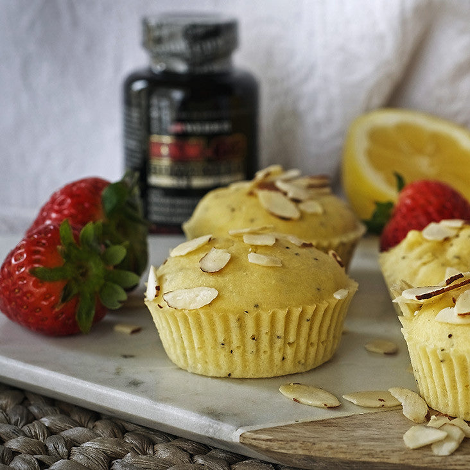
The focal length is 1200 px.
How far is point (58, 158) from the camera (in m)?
0.64
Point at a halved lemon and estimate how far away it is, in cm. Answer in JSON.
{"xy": [411, 158], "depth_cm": 57.9}
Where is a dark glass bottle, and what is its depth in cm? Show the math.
Pixel: (188, 115)
Edges: (178, 232), (198, 16)
Size in pixels = sqrt((198 - 178)**2 + (232 - 16)**2) = 217 px
Actual size ~ 9.7 cm
Distance from the camera = focal length * actual size / size in pixels = 1200 * 9.7 / 217 = 53.6 cm
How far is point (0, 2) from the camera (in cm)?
59.9
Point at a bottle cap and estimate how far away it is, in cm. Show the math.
Pixel: (189, 41)
Edges: (143, 41), (237, 42)
Size in pixels = sqrt((237 - 143)**2 + (42 - 41)**2) = 94 px
Actual size ~ 4.1 cm
Distance from the camera = focal length * actual size / size in pixels = 1200 * 4.1 / 94 = 52.3 cm
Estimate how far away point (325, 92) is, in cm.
59.3
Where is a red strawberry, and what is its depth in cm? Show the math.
Pixel: (104, 210)
Edges: (54, 192), (146, 234)
Size in pixels = sqrt((146 - 54)**2 + (234 - 192)**2) = 101 px
Actual size ~ 3.7 cm
Distance from the camera = focal length * actual size / size in pixels = 1200 * 3.7 / 101 = 44.0 cm
